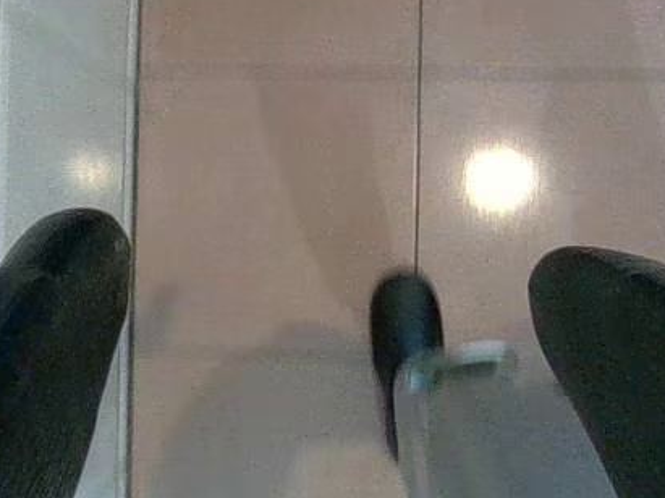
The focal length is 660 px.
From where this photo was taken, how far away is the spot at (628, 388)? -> 8 cm
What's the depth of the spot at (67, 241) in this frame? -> 9 cm
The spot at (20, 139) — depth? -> 43 cm
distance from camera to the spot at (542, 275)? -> 10 cm
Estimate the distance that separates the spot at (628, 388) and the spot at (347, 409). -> 60 cm
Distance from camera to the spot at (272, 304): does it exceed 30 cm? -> yep
